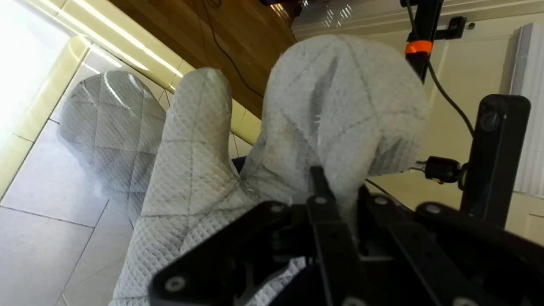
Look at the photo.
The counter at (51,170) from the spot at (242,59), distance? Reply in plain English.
Around 144.8cm, point to point.
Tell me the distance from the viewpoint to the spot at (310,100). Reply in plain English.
It's about 15.6cm away.
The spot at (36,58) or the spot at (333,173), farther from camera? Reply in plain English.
The spot at (36,58) is more distant.
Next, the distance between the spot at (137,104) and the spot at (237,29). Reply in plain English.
Roughly 141.3cm in a straight line.
